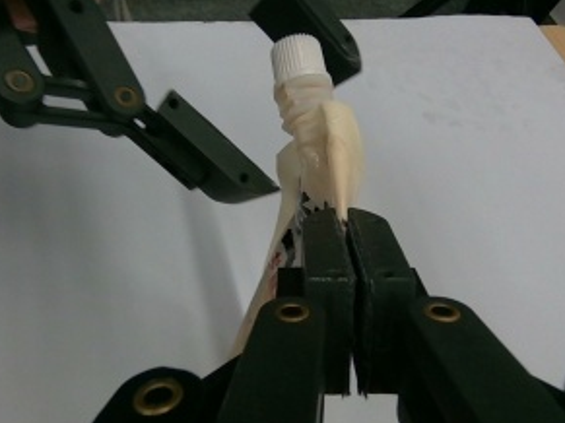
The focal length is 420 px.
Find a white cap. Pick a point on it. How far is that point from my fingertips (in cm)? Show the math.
Where the fingertips would meet: at (337, 249), depth ≈ 11.2 cm
White cap: at (298, 59), depth ≈ 10.9 cm
Ahead = object depth − fingertip depth = 10.9 − 11.2 = -0.3 cm
Right of the fingertips ≈ -1.0 cm
Down from the fingertips ≈ -4.9 cm
Straight-line distance = √(ahead² + right² + down²) = √((-0.3)² + (-1.0)² + (-4.9)²) = 5.0 cm
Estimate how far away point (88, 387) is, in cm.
20.5
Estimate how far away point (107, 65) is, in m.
0.109
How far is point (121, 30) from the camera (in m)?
0.325
